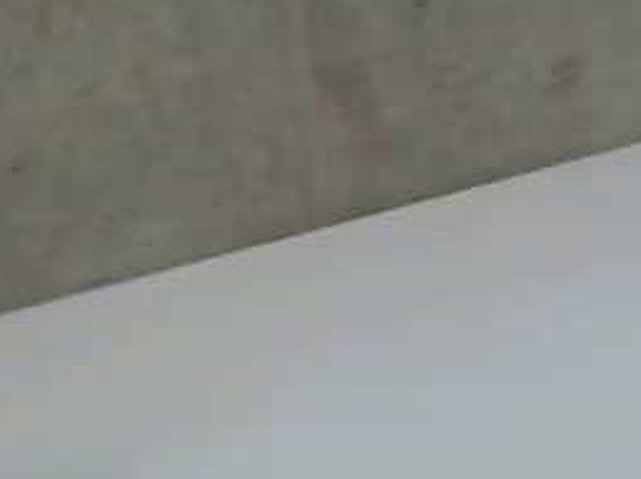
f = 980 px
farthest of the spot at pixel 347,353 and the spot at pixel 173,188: the spot at pixel 173,188
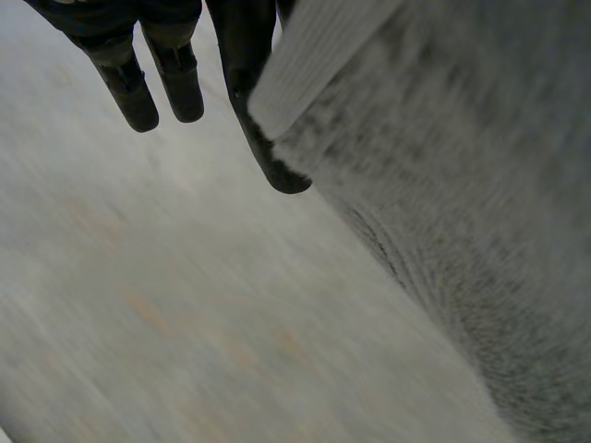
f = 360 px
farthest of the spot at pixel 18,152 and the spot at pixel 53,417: the spot at pixel 18,152
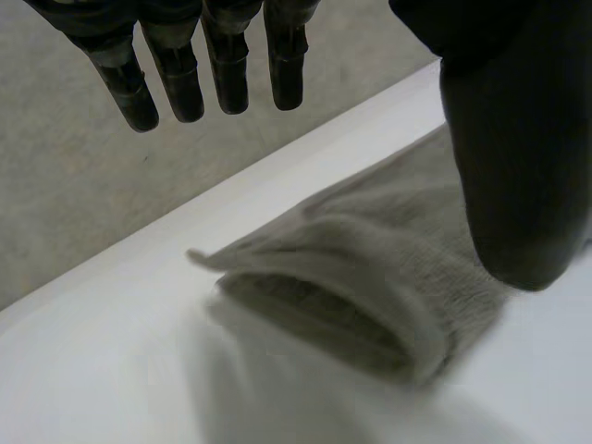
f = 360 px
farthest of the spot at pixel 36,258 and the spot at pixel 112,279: the spot at pixel 36,258
